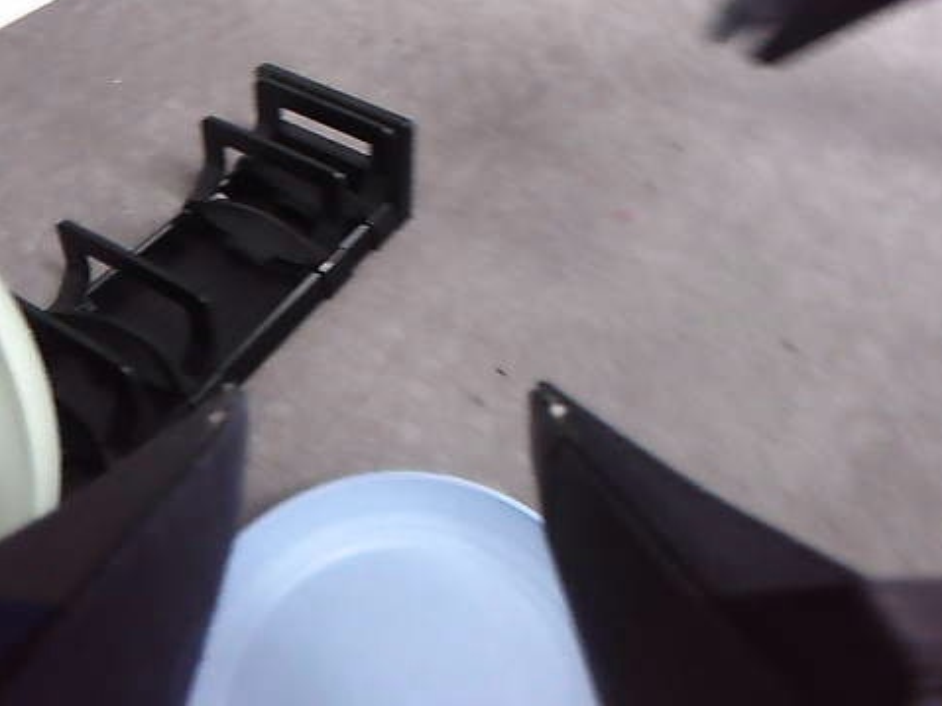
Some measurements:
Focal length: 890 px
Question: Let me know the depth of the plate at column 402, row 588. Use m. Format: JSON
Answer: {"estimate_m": 0.407}

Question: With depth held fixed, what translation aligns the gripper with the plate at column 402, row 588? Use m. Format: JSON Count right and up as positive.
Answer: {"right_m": 0.006, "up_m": -0.221}

